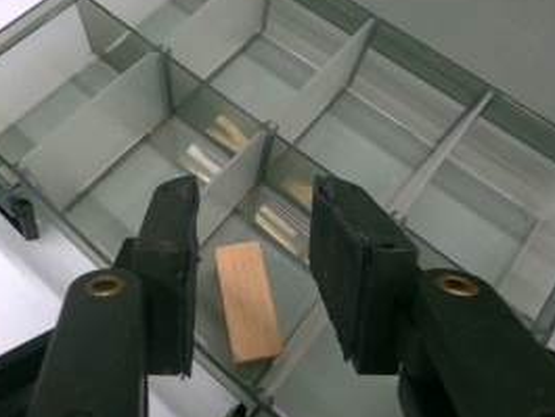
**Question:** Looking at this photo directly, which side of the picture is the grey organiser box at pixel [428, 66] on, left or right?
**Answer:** right

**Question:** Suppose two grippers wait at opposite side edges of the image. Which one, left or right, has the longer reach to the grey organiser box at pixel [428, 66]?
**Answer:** left

